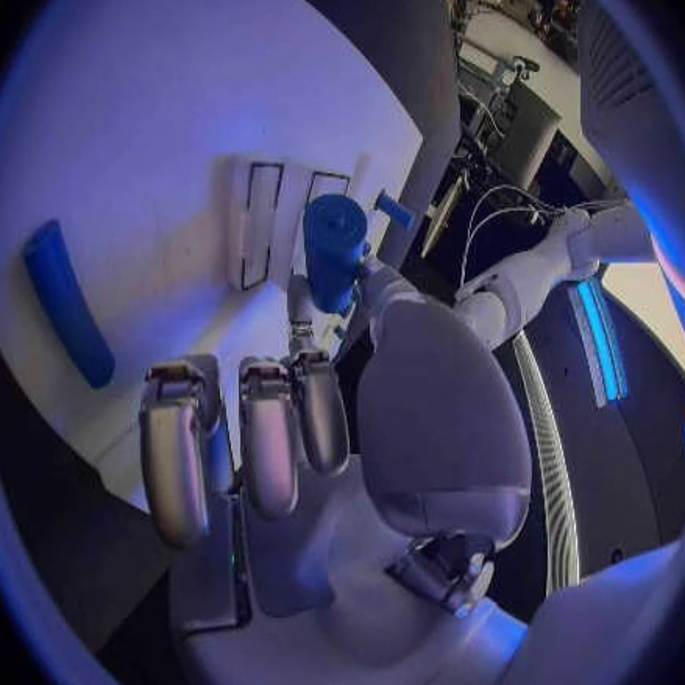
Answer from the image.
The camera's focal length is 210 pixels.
closest between point column 205, row 167 and point column 537, row 328 - Point column 205, row 167.
depth at point column 344, row 153 - 0.13m.
camera-to-point column 163, row 350 distance - 0.09m.
camera range to point column 202, row 225 - 0.08m.
distance camera to point column 411, row 156 - 0.24m.
point column 381, row 159 to point column 205, row 167 straight line - 0.17m.
point column 344, row 153 → point column 202, row 225 length - 0.11m.
estimated 3D distance, point column 537, row 328 to point column 411, row 156 - 2.96m.
